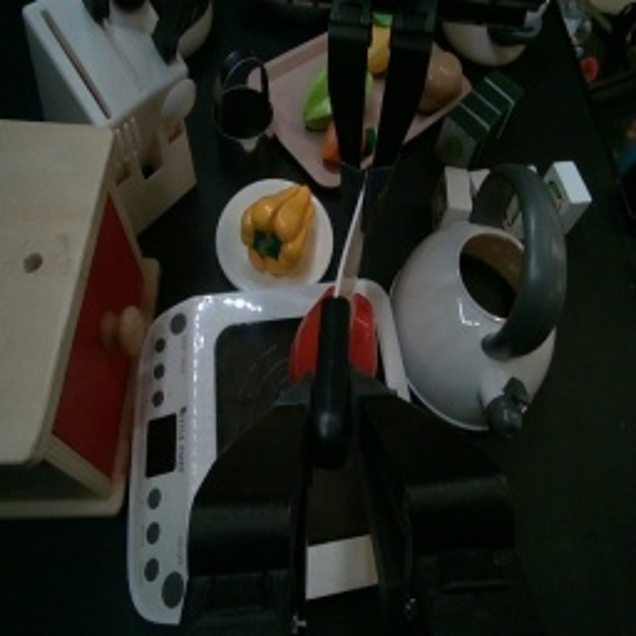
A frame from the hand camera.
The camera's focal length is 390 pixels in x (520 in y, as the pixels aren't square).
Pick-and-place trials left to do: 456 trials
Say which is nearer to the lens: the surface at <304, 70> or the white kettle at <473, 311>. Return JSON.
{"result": "white kettle at <473, 311>"}

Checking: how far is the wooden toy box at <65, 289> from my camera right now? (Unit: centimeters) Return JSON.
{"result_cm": 18.5}

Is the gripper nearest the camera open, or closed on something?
closed on a black handle

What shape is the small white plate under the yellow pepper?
The plate is round.

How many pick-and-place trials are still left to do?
456 trials

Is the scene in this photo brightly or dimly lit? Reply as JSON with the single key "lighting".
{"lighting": "dim"}

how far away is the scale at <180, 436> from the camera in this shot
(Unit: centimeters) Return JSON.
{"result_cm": 24.4}

